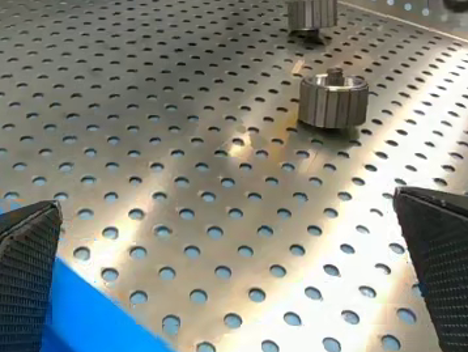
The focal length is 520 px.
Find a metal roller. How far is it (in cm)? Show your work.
Pixel: (332, 97)
Edge pixels: (300, 98), (367, 98)
Size in pixels = 367 - 300 = 67 px
True size ≈ 3.8 cm
Depth = focal length × true size / size in pixels = 520 × 3.8 / 67 = 29.5 cm
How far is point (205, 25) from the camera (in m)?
0.421
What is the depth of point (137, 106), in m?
0.316
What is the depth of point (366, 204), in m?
0.258
